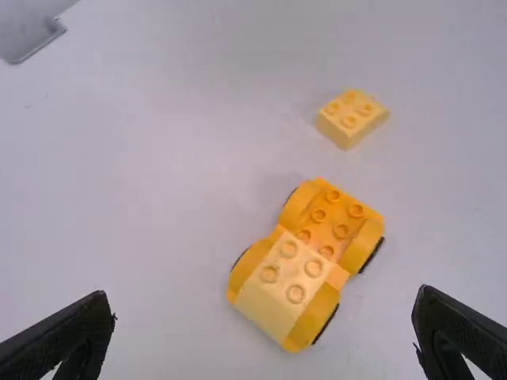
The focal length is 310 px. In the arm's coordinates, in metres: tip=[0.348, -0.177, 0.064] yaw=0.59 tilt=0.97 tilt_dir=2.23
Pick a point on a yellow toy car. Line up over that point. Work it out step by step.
Yellow toy car: pixel (288, 268)
Spot straight below the gripper: (276, 327)
Gap right in the picture ≈ 0.008 m
Gap up in the picture ≈ 0.027 m
Picture right, in the arm's axes = (cos(yaw), sin(yaw)) = (cos(0.59), sin(0.59)) = (0.831, 0.556)
Picture up, in the arm's axes = (-sin(yaw), cos(yaw)) = (-0.556, 0.831)
Move = gap right · picture right + gap up · picture up = 0.008 · (0.831, 0.556) + 0.027 · (-0.556, 0.831) = (-0.008, 0.027) m
Goal = tip + move = (0.348, -0.177) + (-0.008, 0.027) = (0.340, -0.150) m
Length of the move = √((-0.008)² + 0.027²) = 0.028 m
Lined up to begin with (within 0.02 m)? 0.028 ≥ 0.02, so no
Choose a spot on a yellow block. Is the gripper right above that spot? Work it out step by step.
Yellow block: pixel (352, 119)
Spot straight below the gripper: (276, 327)
Gap right in the picture ≈ 0.057 m
Gap up in the picture ≈ 0.136 m
Picture right, in the arm's axes = (cos(yaw), sin(yaw)) = (cos(0.59), sin(0.59)) = (0.831, 0.556)
Picture up, in the arm's axes = (-sin(yaw), cos(yaw)) = (-0.556, 0.831)
Move = gap right · picture right + gap up · picture up = 0.057 · (0.831, 0.556) + 0.136 · (-0.556, 0.831) = (-0.028, 0.145) m
Goal = tip + move = (0.348, -0.177) + (-0.028, 0.145) = (0.320, -0.032) m
Length of the move = √((-0.028)² + 0.145²) = 0.148 m
Lined up (within 0.02 m)? 0.148 ≥ 0.02, so no
